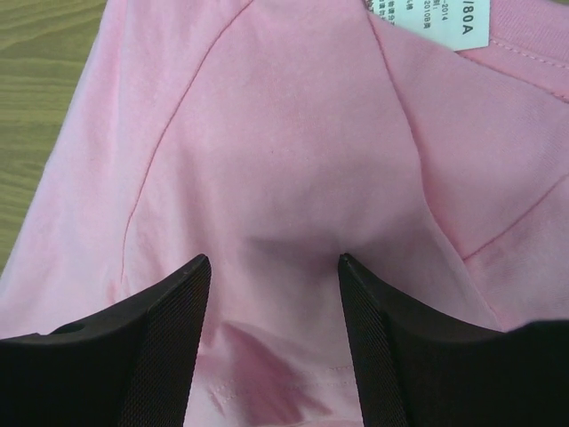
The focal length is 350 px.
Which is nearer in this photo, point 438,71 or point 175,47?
point 438,71

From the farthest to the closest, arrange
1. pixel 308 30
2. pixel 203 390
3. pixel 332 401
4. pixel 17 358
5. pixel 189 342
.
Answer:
pixel 203 390
pixel 332 401
pixel 308 30
pixel 189 342
pixel 17 358

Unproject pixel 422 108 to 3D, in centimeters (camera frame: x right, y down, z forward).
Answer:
(5.0, -3.9, 12.7)

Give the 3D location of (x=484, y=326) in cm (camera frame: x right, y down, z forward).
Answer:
(7.5, 4.2, 13.0)

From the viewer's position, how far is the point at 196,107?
0.160 m

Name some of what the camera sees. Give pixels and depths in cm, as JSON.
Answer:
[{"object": "white label", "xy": [440, 18], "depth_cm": 11.9}]

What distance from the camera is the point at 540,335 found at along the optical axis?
3.5 cm

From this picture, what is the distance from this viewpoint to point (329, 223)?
5.65 inches

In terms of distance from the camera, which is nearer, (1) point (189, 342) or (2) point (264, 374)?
(1) point (189, 342)

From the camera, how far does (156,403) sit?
0.289 ft

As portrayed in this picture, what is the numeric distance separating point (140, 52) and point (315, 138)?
0.098m

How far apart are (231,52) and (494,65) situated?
0.101 metres

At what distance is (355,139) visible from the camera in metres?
0.135

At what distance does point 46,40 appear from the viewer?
20.2 centimetres

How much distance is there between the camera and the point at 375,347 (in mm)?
89

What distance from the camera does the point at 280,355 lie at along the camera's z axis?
0.546 feet

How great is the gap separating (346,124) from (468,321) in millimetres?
89

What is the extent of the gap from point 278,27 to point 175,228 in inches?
4.07
